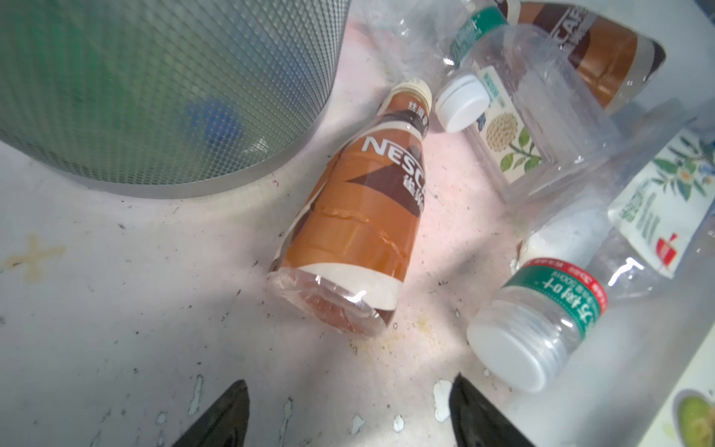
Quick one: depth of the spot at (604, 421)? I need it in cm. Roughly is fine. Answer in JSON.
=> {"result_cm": 16}
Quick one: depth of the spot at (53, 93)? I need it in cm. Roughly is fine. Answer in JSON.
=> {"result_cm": 7}
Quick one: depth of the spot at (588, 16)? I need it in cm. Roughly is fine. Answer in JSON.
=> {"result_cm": 19}
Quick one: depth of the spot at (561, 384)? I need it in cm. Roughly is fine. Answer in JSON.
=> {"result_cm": 16}
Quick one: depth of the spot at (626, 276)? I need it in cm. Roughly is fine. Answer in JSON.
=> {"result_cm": 13}
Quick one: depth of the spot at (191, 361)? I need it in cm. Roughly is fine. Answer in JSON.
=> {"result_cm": 13}
